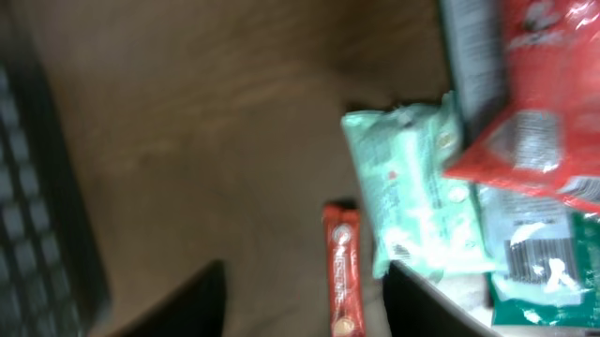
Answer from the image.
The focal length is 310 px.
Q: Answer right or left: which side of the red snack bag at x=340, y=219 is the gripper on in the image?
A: left
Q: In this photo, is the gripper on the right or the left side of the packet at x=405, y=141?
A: left
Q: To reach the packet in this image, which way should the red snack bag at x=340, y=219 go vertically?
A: up
